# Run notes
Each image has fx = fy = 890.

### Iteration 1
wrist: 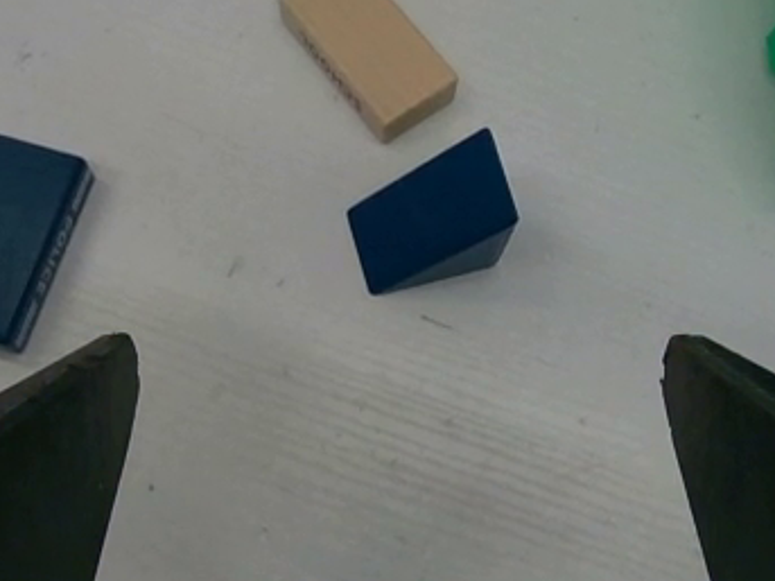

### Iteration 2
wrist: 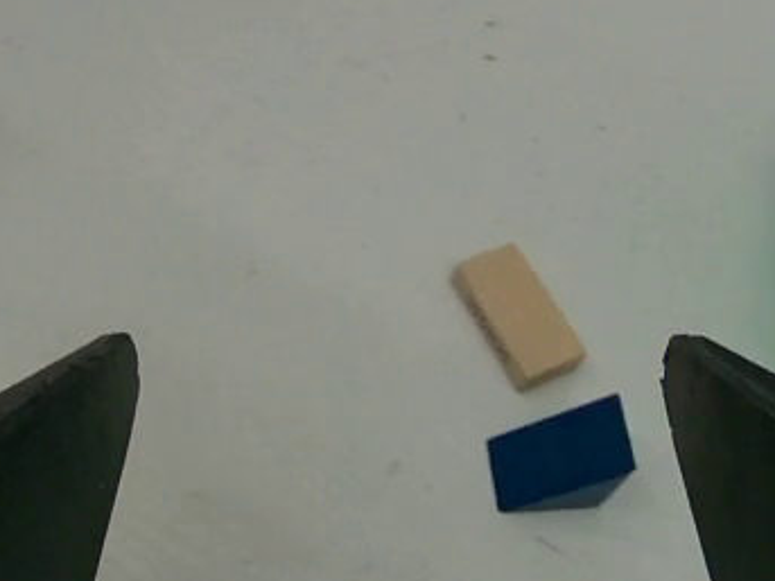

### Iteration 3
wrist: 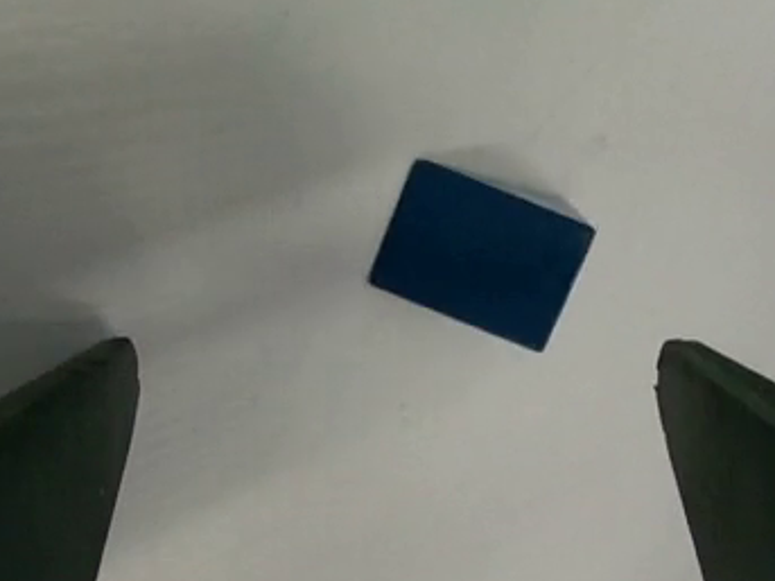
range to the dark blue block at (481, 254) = 18 cm
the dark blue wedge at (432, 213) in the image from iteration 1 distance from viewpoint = 25 cm
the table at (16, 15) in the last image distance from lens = 12 cm
